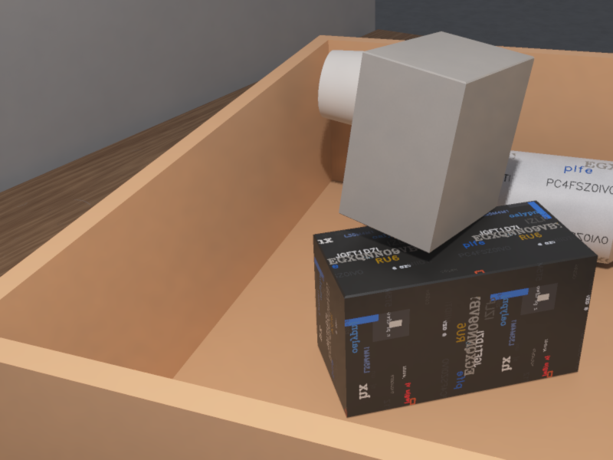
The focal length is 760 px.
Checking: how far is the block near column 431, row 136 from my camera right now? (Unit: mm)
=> 341 millimeters from the camera.
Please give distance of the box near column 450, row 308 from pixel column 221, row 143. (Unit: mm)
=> ~160 millimeters
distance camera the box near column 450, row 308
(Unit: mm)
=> Estimated at 366 millimeters.
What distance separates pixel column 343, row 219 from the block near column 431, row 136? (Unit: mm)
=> The distance is about 231 millimeters.
